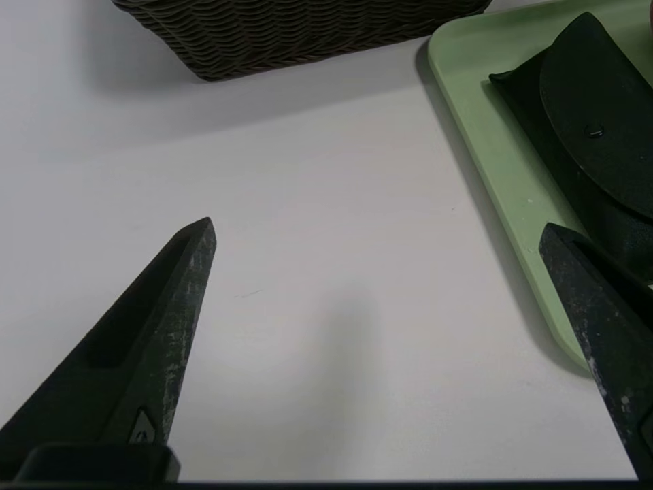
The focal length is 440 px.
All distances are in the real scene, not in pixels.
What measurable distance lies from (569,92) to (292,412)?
0.238m

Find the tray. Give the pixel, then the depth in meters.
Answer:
[505, 177], 0.266 meters

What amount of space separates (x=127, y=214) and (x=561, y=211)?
26.6 centimetres

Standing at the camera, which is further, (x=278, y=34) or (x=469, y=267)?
(x=278, y=34)

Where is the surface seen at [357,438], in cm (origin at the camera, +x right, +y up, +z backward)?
(1.5, -9.3, -20.8)

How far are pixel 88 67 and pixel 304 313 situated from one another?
27.5cm

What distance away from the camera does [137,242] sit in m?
0.271

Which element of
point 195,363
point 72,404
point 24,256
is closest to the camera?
point 72,404

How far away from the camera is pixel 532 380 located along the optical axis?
21.2 cm

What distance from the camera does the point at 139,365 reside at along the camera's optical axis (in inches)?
2.92

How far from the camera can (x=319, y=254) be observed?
256 millimetres

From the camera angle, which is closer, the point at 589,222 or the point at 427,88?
the point at 589,222

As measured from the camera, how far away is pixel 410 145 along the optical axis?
0.287m

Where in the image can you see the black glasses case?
[628, 162]

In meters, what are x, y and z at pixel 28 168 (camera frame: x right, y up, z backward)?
(-0.205, 0.053, -0.308)

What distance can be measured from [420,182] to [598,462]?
173 mm

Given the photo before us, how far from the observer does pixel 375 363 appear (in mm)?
224

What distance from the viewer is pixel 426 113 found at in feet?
0.982

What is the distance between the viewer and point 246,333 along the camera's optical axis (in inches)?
9.36
